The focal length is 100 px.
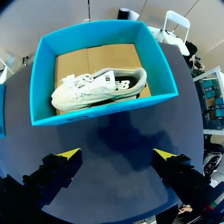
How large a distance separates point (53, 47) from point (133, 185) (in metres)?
0.633

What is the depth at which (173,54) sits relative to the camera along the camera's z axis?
0.391m

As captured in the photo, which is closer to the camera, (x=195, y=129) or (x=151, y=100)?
(x=151, y=100)

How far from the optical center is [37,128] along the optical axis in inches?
11.99

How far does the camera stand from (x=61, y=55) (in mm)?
333

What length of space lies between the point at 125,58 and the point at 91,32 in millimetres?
173

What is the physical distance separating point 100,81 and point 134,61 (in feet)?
0.714

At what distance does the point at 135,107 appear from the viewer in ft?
1.005

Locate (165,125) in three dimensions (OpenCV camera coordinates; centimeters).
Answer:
(21.1, 5.3, 34.2)

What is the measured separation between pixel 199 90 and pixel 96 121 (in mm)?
1429

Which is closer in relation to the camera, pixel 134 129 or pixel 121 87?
pixel 121 87

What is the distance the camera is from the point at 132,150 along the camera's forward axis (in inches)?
12.74

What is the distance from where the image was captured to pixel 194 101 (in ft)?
1.211

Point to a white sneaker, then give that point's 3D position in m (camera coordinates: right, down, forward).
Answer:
(99, 89), at (-0.030, -0.052, 0.220)

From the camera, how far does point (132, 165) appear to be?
317 mm

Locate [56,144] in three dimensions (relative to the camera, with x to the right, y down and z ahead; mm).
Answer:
(-204, 116, 305)

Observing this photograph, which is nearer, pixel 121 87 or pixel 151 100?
pixel 151 100

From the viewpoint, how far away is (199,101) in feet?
3.129
